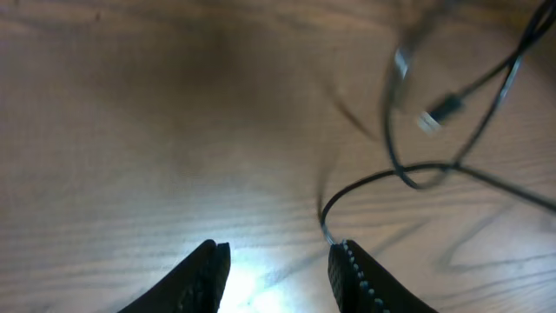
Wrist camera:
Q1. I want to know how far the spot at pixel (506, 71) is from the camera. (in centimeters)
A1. 29.1

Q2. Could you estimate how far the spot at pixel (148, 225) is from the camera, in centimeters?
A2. 20.4

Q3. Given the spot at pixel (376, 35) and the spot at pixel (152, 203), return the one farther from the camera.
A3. spot at pixel (376, 35)

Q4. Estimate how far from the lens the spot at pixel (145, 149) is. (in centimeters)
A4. 20.3

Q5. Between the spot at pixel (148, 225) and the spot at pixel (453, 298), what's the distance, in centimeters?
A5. 29.0

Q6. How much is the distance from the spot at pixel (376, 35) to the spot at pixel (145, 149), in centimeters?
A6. 21.7

